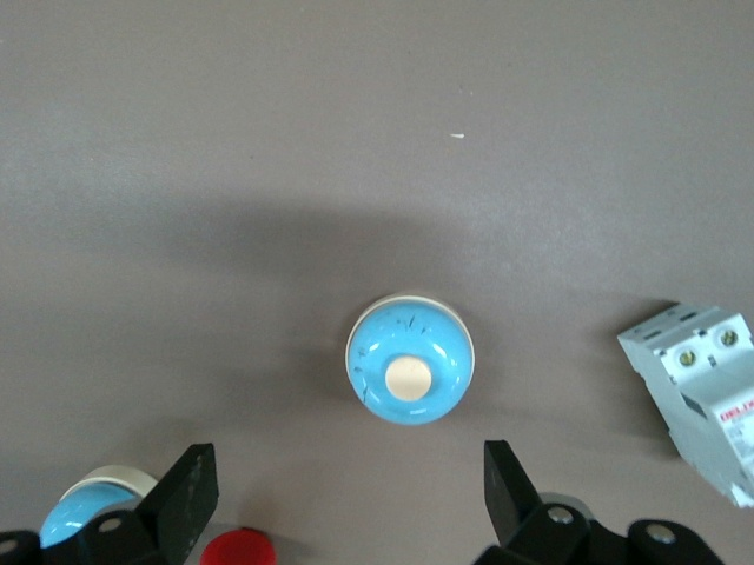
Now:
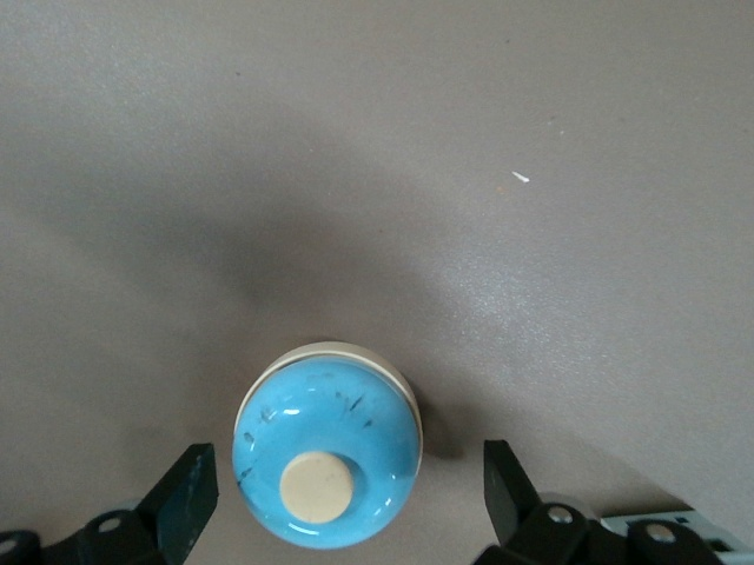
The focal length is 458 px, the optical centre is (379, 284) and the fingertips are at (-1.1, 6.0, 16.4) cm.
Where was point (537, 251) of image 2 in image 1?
[491, 178]
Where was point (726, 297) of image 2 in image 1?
[636, 149]
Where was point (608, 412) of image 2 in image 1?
[589, 263]
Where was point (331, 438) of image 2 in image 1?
[404, 347]
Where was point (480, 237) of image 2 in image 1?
[448, 186]
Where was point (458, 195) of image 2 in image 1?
[422, 167]
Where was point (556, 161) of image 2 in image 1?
[477, 113]
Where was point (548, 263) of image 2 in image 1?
[502, 182]
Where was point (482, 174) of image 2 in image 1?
[431, 146]
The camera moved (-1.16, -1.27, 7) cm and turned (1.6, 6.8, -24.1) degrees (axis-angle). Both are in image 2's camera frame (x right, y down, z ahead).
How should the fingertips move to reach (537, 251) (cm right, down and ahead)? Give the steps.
In image 1: (491, 178)
Lens distortion: small
Without the rotation = (491, 178) rotated by (-1.6, -6.8, 24.1) degrees = (465, 236)
Parallax in x = 465 - 537 = -72 px
Pixels from centre = 465 - 379 = 86 px
Depth = (focal length · move right - pixels from centre · move ahead) / parallax = (458 · (-1.16) - 86 · 7) / (-72) = (-531.28 - 602) / (-72) = -1133.28 / (-72) = 15.7 cm
Right of the camera = (x - centre x) · depth / focal length = (537 - 379) · 15.7 / 458 = 5.4 cm
Down from the camera = (y - centre y) · depth / focal length = (251 - 284) · 15.7 / 458 = -1.1 cm
Offset = (right, down, depth) - fingertips = (5.4, -1.1, 15.7) - (-1.1, 6.0, 16.4) = (6.5, -7.1, -0.7) cm
Between the fingers? no
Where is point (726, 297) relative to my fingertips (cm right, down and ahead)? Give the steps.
In image 1: (636, 149)
Lens distortion: small
Without the rotation = (636, 149) rotated by (-1.6, -6.8, 24.1) degrees = (596, 268)
Parallax in x = 596 - 726 = -130 px
Pixels from centre = 596 - 379 = 217 px
Depth = (focal length · move right - pixels from centre · move ahead) / parallax = (458 · (-1.16) - 217 · 7) / (-130) = (-531.28 - 1519) / (-130) = -2050.28 / (-130) = 15.8 cm
Right of the camera = (x - centre x) · depth / focal length = (726 - 379) · 15.8 / 458 = 12.0 cm
Down from the camera = (y - centre y) · depth / focal length = (297 - 284) · 15.8 / 458 = 0.4 cm
Offset = (right, down, depth) - fingertips = (12.0, 0.4, 15.8) - (-1.1, 6.0, 16.4) = (13.1, -5.6, -0.6) cm
Between the fingers? no
